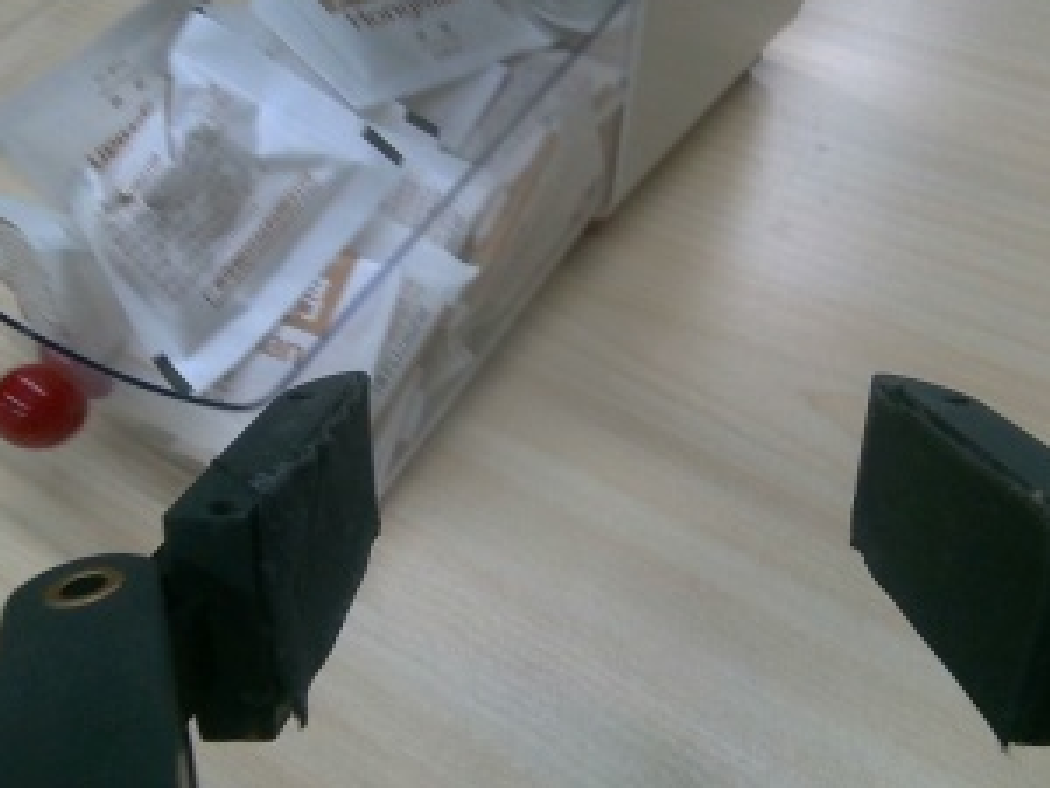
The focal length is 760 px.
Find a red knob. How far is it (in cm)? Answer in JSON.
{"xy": [36, 404], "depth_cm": 15.2}
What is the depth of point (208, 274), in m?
0.159
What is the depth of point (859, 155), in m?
0.277
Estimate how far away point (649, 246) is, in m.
0.240
